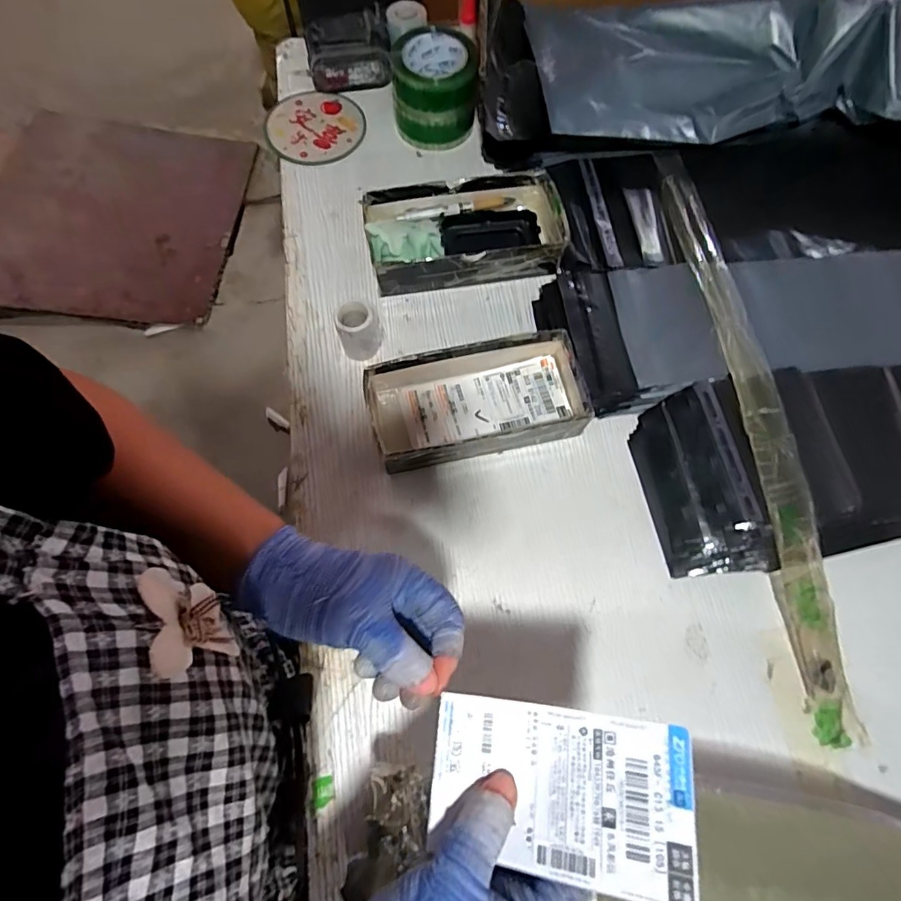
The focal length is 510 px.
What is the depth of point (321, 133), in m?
0.690
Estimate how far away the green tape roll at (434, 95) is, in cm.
66.2
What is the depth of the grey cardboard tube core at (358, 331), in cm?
55.1
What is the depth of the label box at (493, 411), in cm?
53.3
